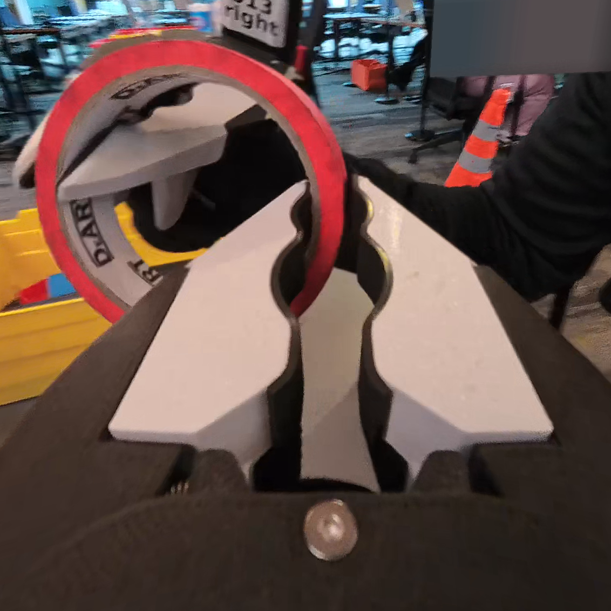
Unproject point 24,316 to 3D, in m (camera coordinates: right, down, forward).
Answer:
(-0.217, 0.003, 0.362)

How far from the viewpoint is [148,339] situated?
8.2 centimetres

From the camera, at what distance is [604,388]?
0.069 meters

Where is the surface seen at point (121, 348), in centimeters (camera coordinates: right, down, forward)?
(-3.2, 0.6, 8.1)

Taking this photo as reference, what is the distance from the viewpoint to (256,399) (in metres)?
0.072

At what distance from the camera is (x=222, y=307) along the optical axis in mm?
87

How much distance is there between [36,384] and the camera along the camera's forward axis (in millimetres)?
418

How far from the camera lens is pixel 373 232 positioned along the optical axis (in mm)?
103

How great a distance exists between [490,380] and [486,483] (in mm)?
16

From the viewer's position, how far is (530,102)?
1.580 meters

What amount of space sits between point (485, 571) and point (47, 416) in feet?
0.205

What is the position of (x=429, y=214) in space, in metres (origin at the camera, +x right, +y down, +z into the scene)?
(0.112, -0.084, 0.373)

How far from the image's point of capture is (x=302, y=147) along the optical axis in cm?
11.5

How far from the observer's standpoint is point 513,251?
40.2 cm
